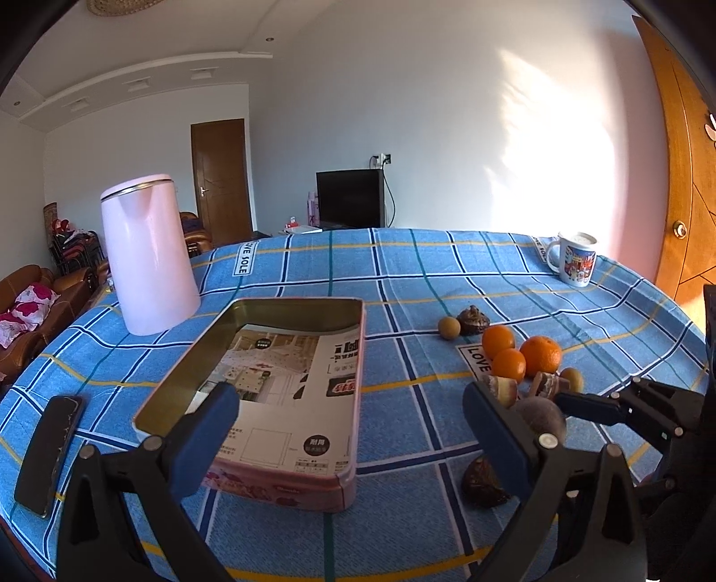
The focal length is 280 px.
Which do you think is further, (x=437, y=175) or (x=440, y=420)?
(x=437, y=175)

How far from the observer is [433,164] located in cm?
138.9

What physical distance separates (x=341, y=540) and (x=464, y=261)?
0.471 m

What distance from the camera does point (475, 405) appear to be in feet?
0.313

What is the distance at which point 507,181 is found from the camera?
1071 millimetres

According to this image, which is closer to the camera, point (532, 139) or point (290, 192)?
point (532, 139)

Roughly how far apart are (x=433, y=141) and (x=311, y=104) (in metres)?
1.521

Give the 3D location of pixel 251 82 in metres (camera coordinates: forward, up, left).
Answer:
(3.048, 3.555, 1.574)

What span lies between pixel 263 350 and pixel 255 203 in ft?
14.472

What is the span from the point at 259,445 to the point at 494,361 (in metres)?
0.209

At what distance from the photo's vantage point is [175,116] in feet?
8.771

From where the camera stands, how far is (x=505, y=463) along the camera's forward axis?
6.7cm

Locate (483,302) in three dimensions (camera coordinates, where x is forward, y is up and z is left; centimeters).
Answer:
(36.5, 0.5, -19.4)

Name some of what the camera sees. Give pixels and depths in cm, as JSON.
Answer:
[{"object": "pink rectangular tin box", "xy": [278, 488], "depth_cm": 12.0}]

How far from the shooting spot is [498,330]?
0.251 metres

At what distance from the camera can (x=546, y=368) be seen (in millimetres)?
204

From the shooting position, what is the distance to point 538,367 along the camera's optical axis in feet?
0.683

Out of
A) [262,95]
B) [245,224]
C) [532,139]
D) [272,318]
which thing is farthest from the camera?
[245,224]
